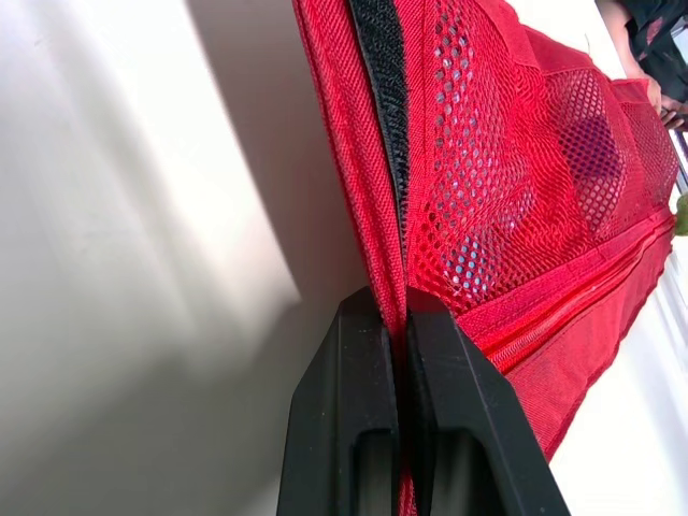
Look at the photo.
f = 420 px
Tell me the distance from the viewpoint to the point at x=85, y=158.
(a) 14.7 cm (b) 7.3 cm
(b) 7.3 cm
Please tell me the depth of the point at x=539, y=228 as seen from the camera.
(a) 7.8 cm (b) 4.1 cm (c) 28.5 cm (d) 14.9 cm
(d) 14.9 cm
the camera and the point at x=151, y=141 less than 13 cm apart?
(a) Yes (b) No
(a) Yes
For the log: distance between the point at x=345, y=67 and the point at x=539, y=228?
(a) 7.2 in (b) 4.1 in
(b) 4.1 in
